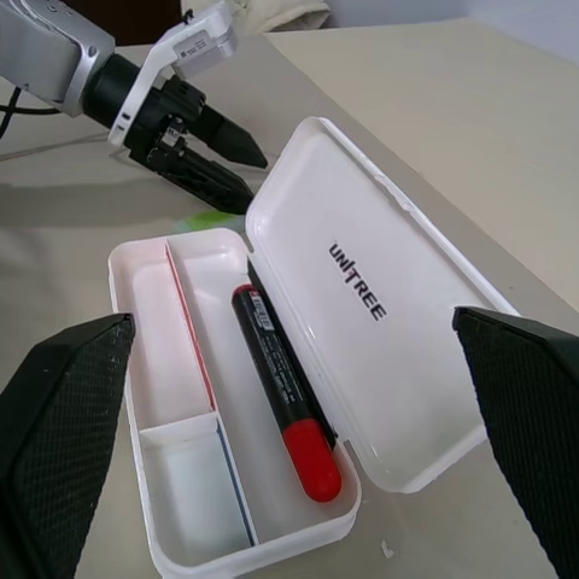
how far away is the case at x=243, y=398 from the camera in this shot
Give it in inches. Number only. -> 9.1
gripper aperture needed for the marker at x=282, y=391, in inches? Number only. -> 0.7
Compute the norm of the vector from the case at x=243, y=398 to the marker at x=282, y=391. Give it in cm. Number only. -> 2.5
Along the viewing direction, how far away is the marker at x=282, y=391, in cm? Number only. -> 21.7
